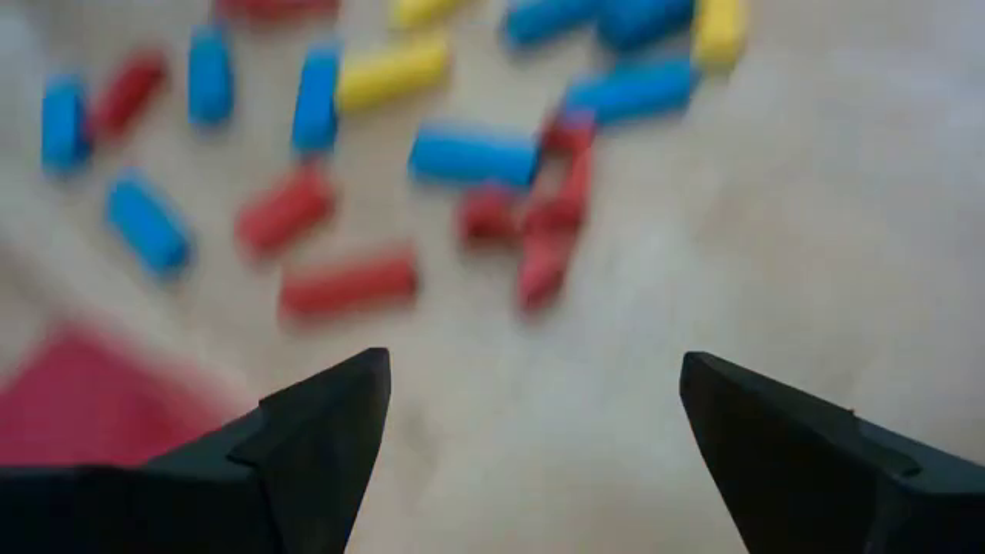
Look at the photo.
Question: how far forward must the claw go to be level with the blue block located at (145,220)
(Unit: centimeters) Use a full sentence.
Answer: The axial distance from the jaws to the blue block located at (145,220) is 21.3 centimeters.

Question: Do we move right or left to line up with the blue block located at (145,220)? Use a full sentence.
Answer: Compared with the jaws, the blue block located at (145,220) is off to the left.

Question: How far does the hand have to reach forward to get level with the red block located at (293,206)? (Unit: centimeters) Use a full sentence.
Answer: Ignoring sideways offset, the red block located at (293,206) is ahead of the fingertips along the gripper's pointing direction by 20.2 centimeters.

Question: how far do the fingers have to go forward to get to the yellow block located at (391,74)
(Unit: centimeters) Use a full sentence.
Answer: The fingertips would come level with the yellow block located at (391,74) after a forward move of 26.1 centimeters.

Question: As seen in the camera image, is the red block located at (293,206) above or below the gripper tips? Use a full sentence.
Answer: The red block located at (293,206) appears above the gripper tips in the camera image.

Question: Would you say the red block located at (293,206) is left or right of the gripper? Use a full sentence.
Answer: For alignment with the red block located at (293,206), the direction of travel is left.

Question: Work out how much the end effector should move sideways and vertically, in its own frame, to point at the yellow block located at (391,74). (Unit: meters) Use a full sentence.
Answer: To center the yellow block located at (391,74) on the tool axis, the gripper moves 0.080 meters left and 0.068 meters up.

